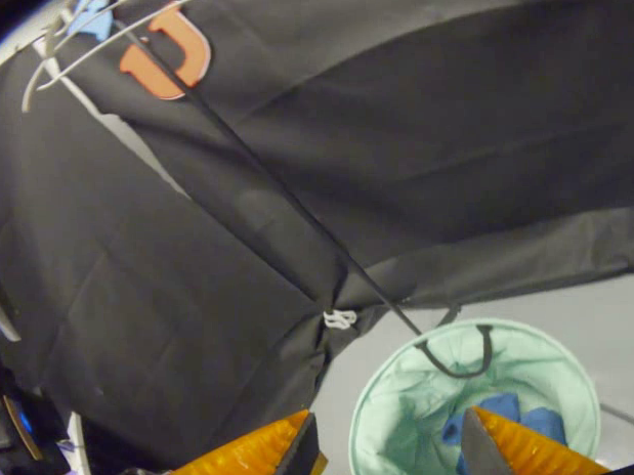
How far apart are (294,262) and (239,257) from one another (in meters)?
0.184

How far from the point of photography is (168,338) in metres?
1.051

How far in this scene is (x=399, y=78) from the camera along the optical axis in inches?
20.50

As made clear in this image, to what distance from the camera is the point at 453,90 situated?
1.668ft

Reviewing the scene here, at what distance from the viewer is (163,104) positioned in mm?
754

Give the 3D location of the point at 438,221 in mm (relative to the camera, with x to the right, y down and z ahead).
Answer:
(291, -49, 760)

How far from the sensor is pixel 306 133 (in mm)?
668

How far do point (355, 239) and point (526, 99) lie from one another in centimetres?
58.2

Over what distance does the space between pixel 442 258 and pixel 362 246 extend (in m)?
0.225

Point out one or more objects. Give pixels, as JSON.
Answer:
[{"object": "hamper", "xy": [390, 444]}, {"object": "garment", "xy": [546, 424]}, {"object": "bare wire hanger", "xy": [136, 9]}]

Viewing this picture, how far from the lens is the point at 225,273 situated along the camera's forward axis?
41.40 inches

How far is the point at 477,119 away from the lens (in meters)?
0.536

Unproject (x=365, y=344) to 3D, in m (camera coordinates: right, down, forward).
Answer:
(0.154, 0.405, 1.041)

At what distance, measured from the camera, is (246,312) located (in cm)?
108.4

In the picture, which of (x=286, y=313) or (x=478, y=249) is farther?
(x=286, y=313)

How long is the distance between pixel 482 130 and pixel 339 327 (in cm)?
82.8

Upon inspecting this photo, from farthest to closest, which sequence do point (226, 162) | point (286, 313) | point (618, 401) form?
point (286, 313), point (226, 162), point (618, 401)

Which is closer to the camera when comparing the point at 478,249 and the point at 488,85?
the point at 488,85
